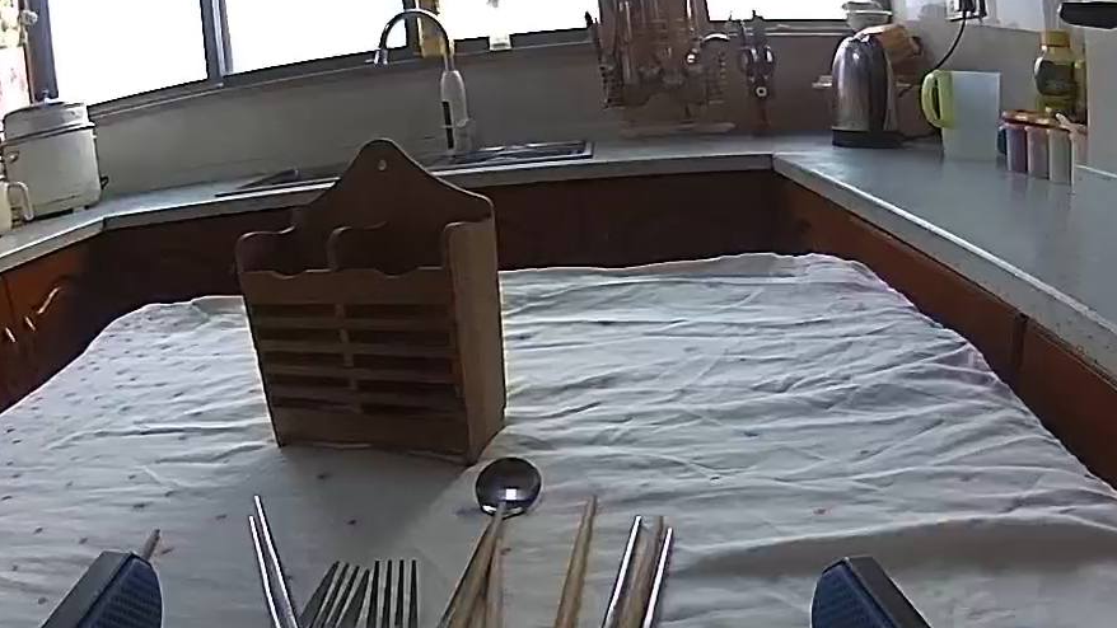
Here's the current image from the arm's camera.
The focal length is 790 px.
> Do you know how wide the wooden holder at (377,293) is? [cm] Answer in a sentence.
The physical width of the wooden holder at (377,293) comes out to 15.8cm.
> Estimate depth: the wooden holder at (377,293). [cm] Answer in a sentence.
The wooden holder at (377,293) sits 44.1cm from the camera.
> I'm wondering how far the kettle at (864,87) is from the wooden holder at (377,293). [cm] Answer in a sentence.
From the wooden holder at (377,293) to the kettle at (864,87) it is 129.9cm.
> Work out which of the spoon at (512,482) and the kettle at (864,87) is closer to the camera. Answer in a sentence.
Between the spoon at (512,482) and the kettle at (864,87), the one closer to the camera is the spoon.
